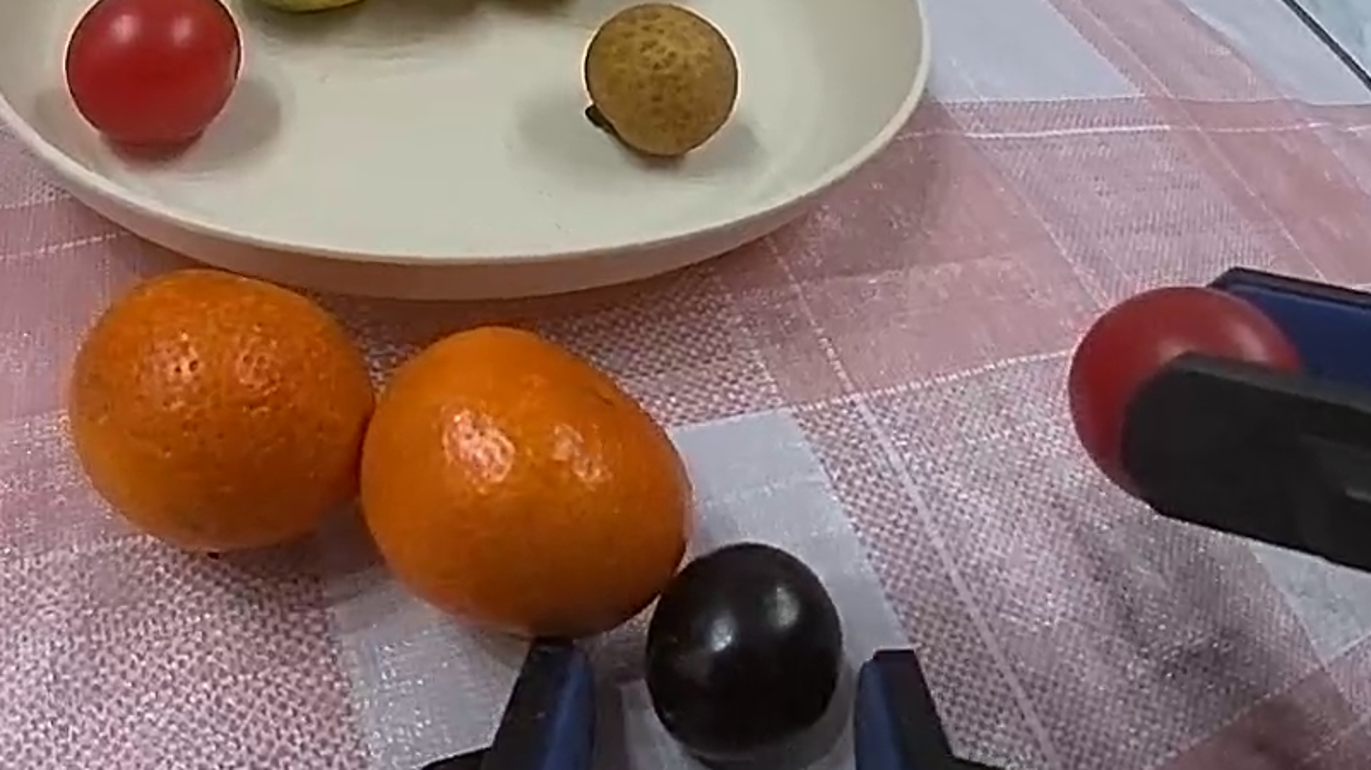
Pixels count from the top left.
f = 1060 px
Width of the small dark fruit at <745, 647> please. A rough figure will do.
1 inch
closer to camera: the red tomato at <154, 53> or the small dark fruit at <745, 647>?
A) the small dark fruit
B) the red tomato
A
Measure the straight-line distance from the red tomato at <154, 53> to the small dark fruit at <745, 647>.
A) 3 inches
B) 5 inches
B
